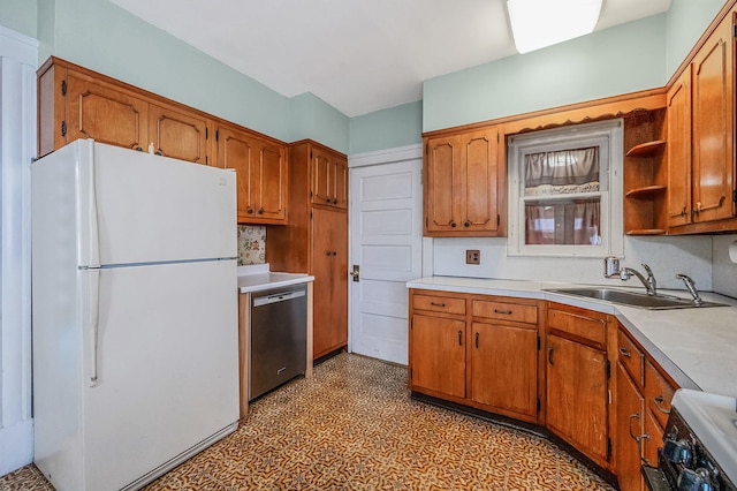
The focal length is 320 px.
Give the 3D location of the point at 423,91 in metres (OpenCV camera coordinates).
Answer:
(0.53, -1.48, 3.06)

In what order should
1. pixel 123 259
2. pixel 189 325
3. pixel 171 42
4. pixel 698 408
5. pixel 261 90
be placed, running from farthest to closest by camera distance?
pixel 261 90, pixel 171 42, pixel 189 325, pixel 123 259, pixel 698 408

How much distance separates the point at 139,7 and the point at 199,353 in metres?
2.25

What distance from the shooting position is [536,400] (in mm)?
2104

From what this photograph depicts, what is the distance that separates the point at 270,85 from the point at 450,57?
1722 millimetres

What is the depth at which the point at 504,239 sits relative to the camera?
274 centimetres

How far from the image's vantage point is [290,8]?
2.08 meters

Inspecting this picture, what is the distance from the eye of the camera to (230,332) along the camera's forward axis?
2.11m

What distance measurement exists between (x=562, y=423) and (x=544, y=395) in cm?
18

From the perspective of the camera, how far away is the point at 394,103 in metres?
3.44

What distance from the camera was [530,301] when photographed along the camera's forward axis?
2131mm

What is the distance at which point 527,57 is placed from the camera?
2.49 m

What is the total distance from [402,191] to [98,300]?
8.66 feet

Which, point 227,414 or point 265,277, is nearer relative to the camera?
point 227,414

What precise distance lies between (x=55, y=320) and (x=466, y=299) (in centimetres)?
242

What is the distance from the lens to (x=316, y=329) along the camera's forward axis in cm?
326

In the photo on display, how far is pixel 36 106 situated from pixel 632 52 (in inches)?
150

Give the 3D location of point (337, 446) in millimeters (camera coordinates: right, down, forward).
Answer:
(-192, 1265, 2006)

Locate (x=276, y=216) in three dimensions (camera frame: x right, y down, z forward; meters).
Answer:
(-0.89, -0.29, 3.11)

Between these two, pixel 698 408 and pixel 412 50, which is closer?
pixel 698 408

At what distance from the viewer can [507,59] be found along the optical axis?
2.57 metres

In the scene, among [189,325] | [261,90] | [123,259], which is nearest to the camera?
[123,259]
